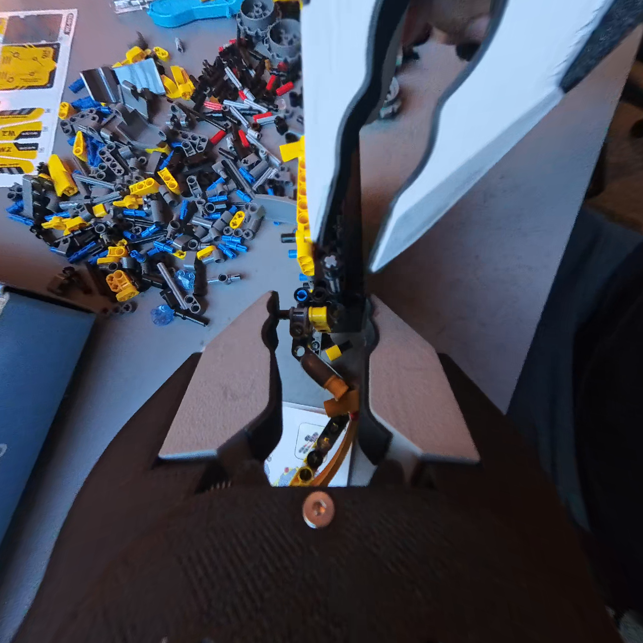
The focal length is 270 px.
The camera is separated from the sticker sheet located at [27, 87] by 24.2 cm.
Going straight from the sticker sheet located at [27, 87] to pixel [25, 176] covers 11.5 cm.
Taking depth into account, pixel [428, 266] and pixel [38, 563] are 32.4 cm apart.
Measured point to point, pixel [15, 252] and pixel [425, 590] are 32.1 cm apart.
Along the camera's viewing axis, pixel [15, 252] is 21.1 cm out.
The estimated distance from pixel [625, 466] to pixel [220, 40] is 50.7 cm.
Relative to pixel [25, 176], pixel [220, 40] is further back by 4.5 cm.
